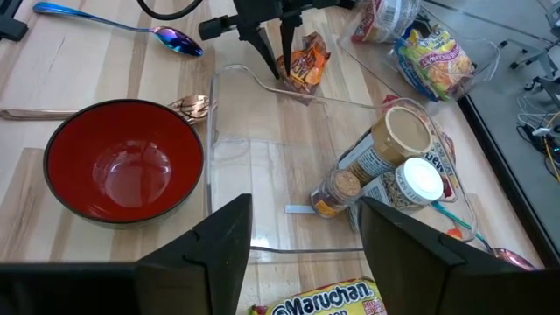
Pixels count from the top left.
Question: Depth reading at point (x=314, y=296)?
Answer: About 25.6 centimetres from the camera.

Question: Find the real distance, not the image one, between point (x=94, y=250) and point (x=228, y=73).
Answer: Approximately 27.3 centimetres.

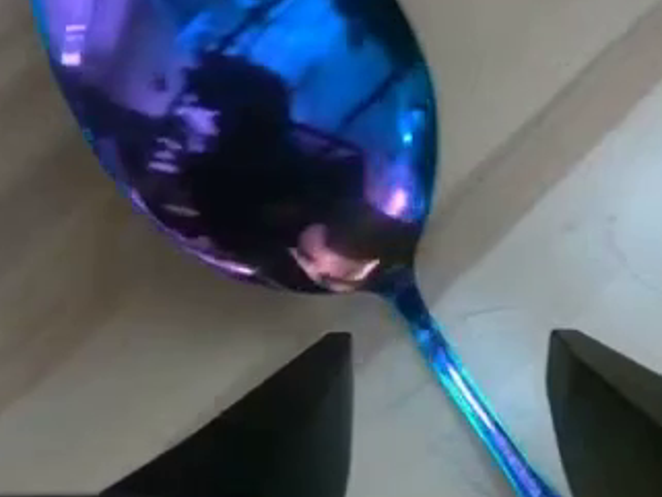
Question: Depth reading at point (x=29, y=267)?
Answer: About 9.7 centimetres from the camera.

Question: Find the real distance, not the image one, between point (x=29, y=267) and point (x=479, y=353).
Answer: Approximately 8.3 centimetres.

